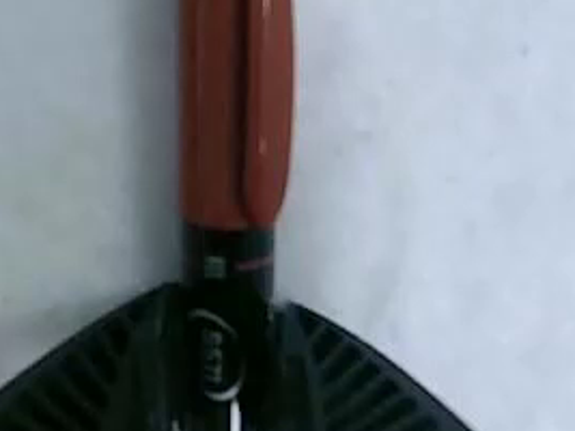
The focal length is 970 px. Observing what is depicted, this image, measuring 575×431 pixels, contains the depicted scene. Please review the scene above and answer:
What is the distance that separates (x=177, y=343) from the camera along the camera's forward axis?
0.406 feet

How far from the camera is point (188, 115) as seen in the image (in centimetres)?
11.8

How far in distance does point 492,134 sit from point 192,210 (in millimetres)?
40

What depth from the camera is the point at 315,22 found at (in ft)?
0.397

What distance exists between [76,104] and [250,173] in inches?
0.98

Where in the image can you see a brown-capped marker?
(235,42)

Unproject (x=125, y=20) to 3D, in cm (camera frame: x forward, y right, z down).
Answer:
(11.9, -2.0, -2.4)

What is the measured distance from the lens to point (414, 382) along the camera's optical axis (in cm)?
11.0

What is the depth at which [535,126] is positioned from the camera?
0.413 ft

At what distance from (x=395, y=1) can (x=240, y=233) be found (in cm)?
3.5

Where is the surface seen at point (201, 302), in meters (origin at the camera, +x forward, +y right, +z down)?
(0.121, -0.011, 0.011)

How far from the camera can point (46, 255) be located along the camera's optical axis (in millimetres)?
129

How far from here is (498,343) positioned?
0.136 metres

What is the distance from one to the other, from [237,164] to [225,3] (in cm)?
2.0

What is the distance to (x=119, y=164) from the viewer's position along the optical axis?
0.126 metres
